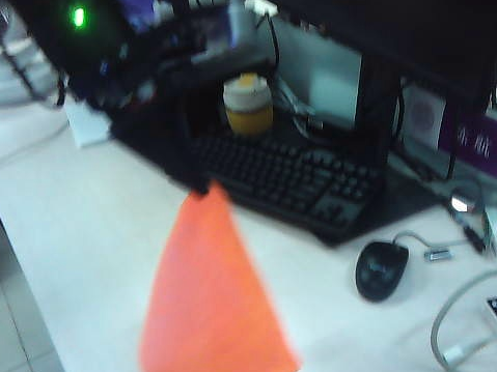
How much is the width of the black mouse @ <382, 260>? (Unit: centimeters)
5.9 centimeters

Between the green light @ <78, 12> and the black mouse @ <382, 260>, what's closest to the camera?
the green light

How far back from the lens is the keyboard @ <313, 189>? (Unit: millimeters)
714 millimeters

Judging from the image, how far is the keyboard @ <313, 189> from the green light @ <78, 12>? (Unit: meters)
0.464 meters

